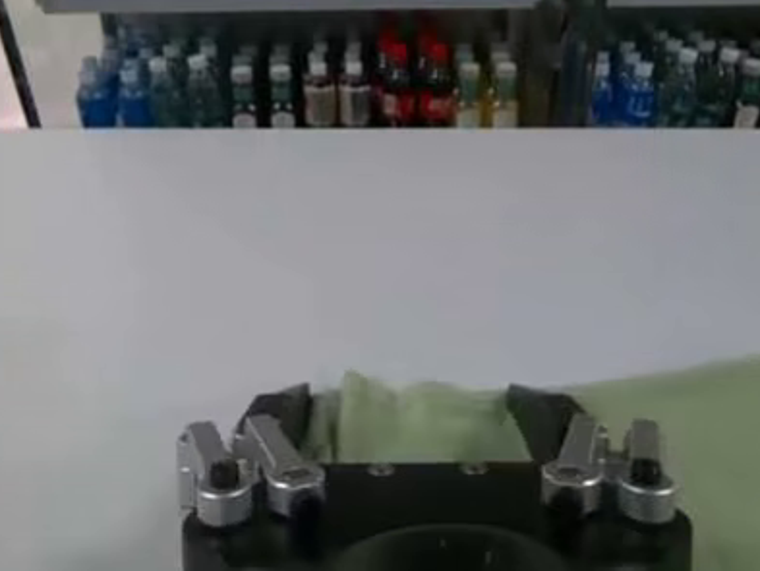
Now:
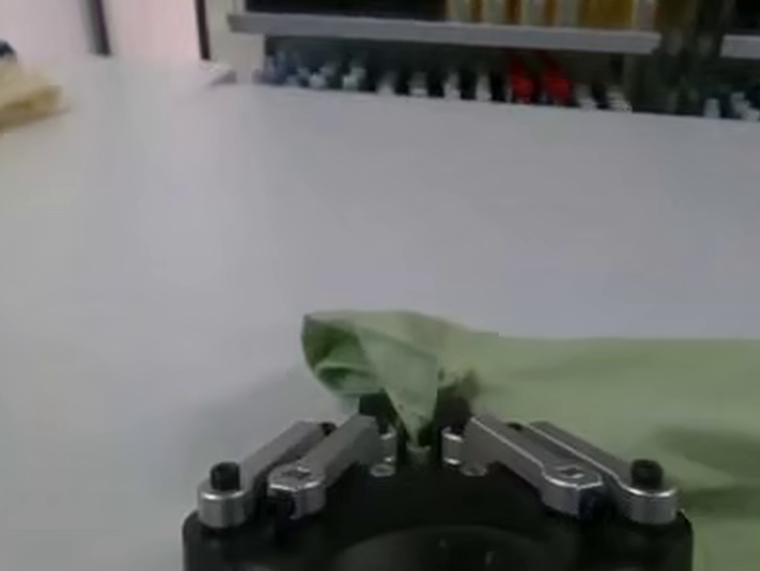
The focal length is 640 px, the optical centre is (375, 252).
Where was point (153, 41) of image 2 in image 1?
out of view
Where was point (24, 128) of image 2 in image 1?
out of view
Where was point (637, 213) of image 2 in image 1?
[492, 357]
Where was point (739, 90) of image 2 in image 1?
[629, 38]
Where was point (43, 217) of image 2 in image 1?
out of view
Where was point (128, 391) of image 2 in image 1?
out of view
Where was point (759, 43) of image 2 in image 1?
out of view
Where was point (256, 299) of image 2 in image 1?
out of view
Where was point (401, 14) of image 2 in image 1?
out of view
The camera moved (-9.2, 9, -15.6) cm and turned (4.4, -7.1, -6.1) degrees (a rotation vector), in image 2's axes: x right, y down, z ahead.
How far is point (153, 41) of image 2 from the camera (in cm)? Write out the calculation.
Same point in image 1: out of view, so can't triangulate
Depth ≈ 215.6 cm
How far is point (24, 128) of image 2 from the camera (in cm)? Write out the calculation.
Same point in image 1: out of view, so can't triangulate
Depth ≈ 50.1 cm
